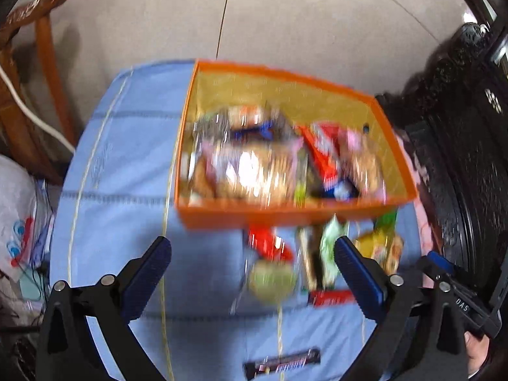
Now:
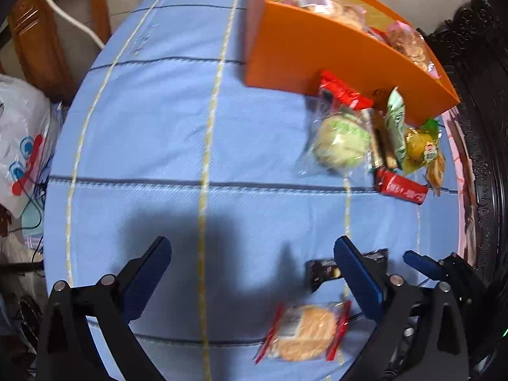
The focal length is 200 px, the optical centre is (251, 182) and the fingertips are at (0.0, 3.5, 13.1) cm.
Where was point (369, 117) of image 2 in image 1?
[307, 241]
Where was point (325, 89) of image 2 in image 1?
[253, 245]
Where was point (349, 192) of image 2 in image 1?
[281, 313]
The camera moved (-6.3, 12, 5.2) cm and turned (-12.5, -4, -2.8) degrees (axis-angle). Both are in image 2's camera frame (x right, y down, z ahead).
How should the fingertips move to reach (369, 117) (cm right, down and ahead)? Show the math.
Same point in image 1: (307, 241)
Lens distortion: too large to triangulate
Depth by eye ≈ 22.6 cm
Right of the camera ≈ 16.1 cm
Down from the camera ≈ -8.8 cm
From the fingertips = (right, down, depth) - fingertips = (16.1, -8.8, 22.6) - (0.0, 3.5, 13.1) = (16.1, -12.3, 9.5) cm
Would the fingertips close on that exact spot? no
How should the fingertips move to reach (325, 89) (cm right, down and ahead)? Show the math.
Same point in image 1: (253, 245)
Lens distortion: too large to triangulate
Depth by eye ≈ 18.4 cm
Right of the camera ≈ 7.8 cm
Down from the camera ≈ -9.9 cm
From the fingertips = (right, down, depth) - fingertips = (7.8, -9.9, 18.4) - (0.0, 3.5, 13.1) = (7.8, -13.4, 5.3) cm
Would the fingertips close on that exact spot? no
